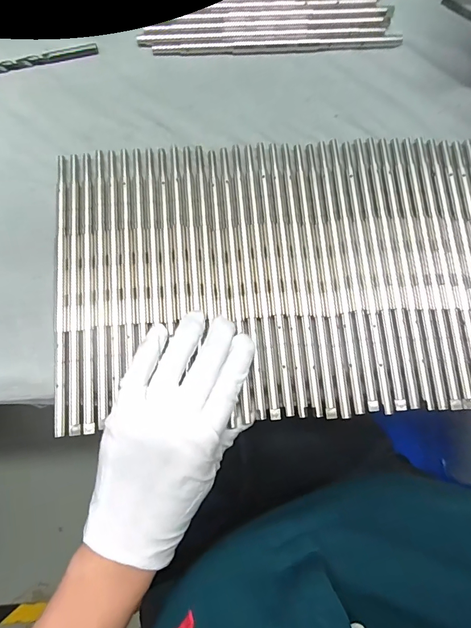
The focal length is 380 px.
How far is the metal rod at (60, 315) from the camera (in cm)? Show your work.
Opposite edges: (63, 156), (62, 435)
True size ~ 20.5 cm
Apparent size = sqrt((63 - 62)**2 + (435 - 156)**2) = 279 px
Distance from the camera = focal length * true size / apparent size = 380 * 20.5 / 279 = 27.9 cm
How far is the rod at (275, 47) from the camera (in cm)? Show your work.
Opposite edges: (152, 52), (402, 42)
True size ~ 21.2 cm
Apparent size = sqrt((402 - 152)**2 + (52 - 42)**2) = 250 px
Distance from the camera = focal length * true size / apparent size = 380 * 21.2 / 250 = 32.2 cm
